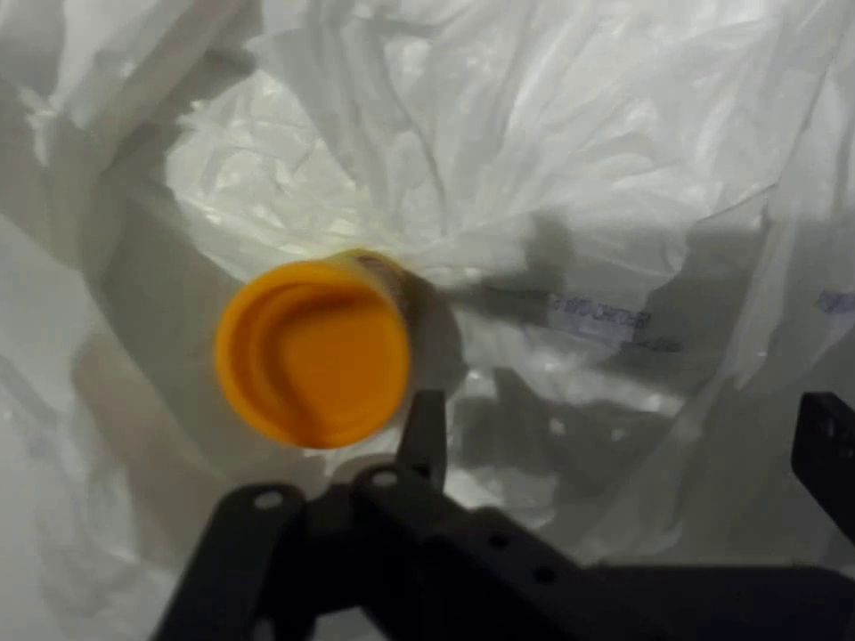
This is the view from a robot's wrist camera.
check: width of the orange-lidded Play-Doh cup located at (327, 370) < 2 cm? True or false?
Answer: False.
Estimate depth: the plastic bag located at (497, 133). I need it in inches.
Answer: Close to 7.9 in.
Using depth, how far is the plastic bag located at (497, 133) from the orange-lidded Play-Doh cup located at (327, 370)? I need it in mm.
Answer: roughly 89 mm
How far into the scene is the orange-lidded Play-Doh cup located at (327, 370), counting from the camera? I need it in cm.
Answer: It's about 17.3 cm away.
